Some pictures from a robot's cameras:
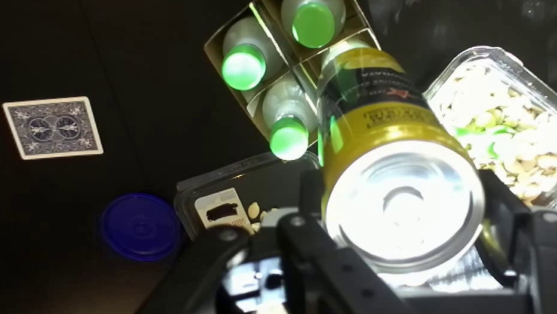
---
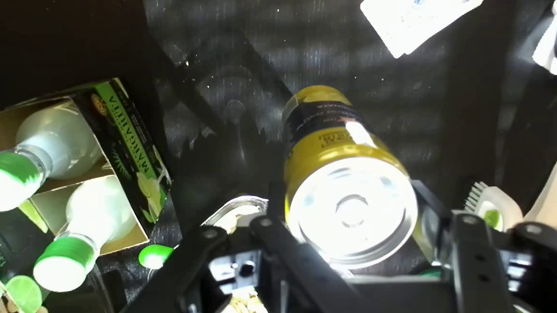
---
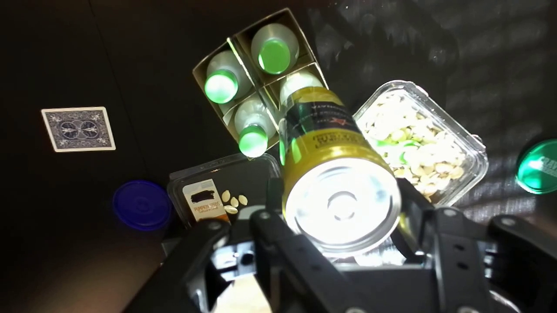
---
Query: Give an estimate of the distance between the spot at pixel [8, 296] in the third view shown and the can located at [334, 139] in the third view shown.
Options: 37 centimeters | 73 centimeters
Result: 73 centimeters
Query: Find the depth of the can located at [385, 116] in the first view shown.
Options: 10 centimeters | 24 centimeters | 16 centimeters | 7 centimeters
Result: 16 centimeters
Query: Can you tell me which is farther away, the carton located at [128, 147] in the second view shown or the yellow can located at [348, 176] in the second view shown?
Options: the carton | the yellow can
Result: the carton
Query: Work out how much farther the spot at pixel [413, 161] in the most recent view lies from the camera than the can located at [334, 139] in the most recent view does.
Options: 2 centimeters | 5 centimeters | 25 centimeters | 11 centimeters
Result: 25 centimeters
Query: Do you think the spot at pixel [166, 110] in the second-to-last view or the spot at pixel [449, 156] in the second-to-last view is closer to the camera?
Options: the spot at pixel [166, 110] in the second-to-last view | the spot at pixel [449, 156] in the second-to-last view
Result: the spot at pixel [166, 110] in the second-to-last view
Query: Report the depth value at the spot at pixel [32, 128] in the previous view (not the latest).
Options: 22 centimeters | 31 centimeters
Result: 22 centimeters
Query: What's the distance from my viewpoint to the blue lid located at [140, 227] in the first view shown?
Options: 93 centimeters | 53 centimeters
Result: 53 centimeters
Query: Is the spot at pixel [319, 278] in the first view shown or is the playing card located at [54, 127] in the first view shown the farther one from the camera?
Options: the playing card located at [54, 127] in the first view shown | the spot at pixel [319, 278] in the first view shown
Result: the playing card located at [54, 127] in the first view shown
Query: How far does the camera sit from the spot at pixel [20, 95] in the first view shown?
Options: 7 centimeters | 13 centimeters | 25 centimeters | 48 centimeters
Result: 48 centimeters
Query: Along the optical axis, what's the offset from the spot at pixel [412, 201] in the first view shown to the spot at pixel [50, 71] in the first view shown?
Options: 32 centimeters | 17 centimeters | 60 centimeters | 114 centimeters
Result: 32 centimeters
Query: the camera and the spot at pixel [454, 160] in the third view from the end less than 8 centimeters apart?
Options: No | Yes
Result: No
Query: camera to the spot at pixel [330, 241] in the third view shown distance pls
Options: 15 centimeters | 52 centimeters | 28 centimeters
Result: 15 centimeters
